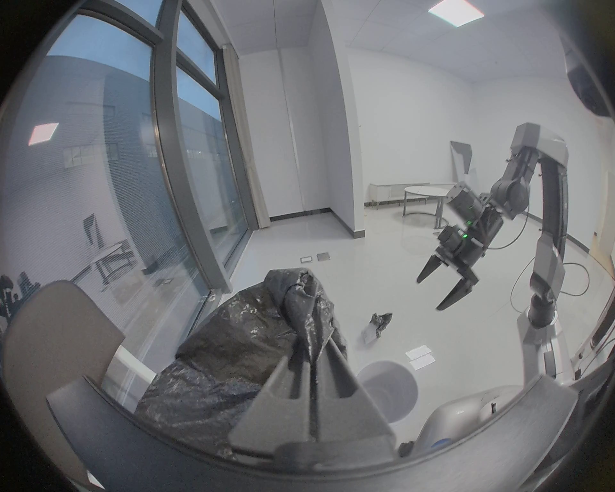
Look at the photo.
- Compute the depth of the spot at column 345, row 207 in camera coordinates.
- About 202.5 centimeters
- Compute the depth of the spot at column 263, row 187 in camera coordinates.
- About 259.1 centimeters
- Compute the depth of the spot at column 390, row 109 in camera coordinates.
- About 208.2 centimeters
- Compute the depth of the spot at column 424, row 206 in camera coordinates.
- About 257.0 centimeters
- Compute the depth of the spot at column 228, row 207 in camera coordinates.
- About 192.4 centimeters
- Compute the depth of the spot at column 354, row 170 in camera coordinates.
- About 154.7 centimeters
